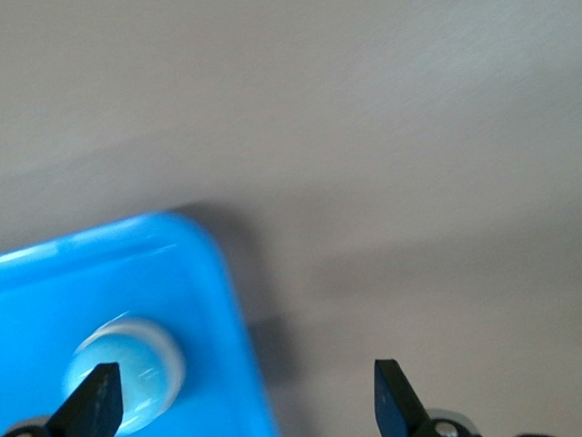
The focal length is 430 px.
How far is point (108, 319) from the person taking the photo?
26.3cm

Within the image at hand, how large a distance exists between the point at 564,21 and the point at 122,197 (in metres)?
0.257

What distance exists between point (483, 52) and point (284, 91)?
0.106m

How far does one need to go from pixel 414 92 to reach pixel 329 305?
0.420 feet

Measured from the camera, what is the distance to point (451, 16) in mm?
224

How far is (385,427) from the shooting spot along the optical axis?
13.4 cm

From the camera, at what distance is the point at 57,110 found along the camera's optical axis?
0.246 m

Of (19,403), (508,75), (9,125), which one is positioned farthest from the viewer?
(19,403)

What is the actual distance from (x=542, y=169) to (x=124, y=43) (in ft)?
0.788

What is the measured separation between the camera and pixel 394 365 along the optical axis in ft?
0.467

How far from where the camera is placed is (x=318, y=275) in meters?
0.251

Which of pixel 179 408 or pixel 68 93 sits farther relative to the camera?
pixel 179 408

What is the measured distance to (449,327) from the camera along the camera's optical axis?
0.252m

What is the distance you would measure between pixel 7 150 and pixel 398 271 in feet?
0.800

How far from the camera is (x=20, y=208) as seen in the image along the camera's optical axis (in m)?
0.258

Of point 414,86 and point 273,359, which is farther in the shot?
point 273,359

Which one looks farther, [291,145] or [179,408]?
[179,408]

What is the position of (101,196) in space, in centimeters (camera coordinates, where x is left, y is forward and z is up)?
(11.3, 25.3, 1.3)

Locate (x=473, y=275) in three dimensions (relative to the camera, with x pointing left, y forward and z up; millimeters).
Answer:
(-103, 246, -32)

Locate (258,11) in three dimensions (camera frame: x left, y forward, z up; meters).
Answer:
(0.018, 0.230, 0.112)

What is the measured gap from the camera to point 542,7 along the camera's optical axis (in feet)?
0.723

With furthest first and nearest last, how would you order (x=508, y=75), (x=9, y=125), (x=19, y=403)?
(x=19, y=403) → (x=9, y=125) → (x=508, y=75)

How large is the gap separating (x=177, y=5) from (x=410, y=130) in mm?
145
